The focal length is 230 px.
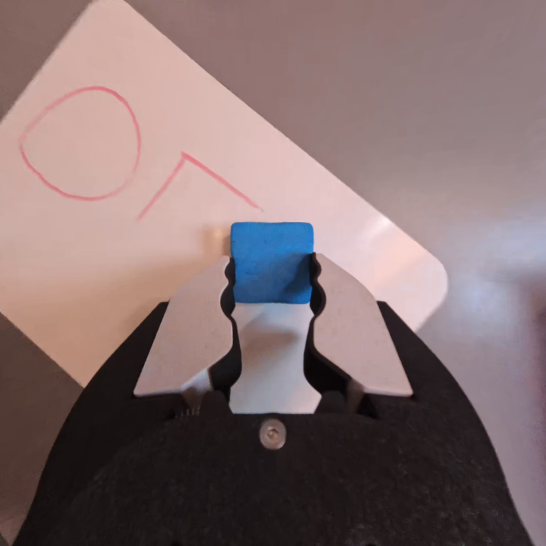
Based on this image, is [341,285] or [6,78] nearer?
[341,285]

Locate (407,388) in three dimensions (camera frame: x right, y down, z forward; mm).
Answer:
(37, 31, 62)

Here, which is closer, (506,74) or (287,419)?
(287,419)

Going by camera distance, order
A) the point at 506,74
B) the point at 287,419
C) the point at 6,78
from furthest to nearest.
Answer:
the point at 6,78
the point at 506,74
the point at 287,419

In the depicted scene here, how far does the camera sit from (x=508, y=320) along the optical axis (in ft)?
0.50

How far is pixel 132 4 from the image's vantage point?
0.16m

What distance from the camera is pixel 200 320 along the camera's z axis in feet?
0.27

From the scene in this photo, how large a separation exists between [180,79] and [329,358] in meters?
0.20

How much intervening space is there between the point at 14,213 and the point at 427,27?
31.8 cm

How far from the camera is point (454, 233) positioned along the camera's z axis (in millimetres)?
153

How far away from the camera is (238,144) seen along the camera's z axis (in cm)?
16.0

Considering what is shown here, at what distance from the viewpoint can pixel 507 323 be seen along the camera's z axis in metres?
0.15

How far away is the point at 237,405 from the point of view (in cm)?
16.3

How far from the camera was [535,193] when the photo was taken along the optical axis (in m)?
0.15

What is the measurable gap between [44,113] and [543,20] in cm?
34.5

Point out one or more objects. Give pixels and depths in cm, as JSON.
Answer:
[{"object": "blue eraser block", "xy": [270, 263], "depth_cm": 13.4}, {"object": "white whiteboard", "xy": [192, 266], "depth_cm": 16.3}]

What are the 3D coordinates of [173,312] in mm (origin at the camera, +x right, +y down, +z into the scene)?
(-38, 15, 87)

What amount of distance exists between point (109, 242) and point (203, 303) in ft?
0.40
